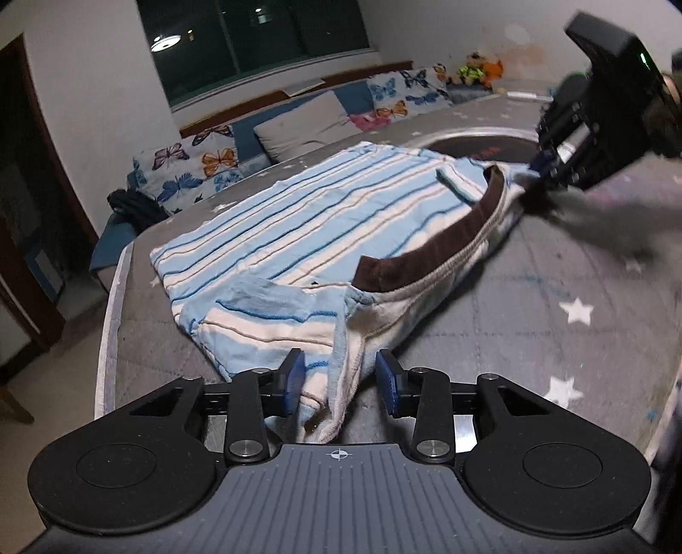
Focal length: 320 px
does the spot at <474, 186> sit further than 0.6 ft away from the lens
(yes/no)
yes
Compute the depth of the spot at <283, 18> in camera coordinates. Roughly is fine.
Estimated at 7 ft.
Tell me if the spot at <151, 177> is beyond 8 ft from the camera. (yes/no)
no
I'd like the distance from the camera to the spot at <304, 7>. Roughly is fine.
Roughly 7 ft from the viewpoint.
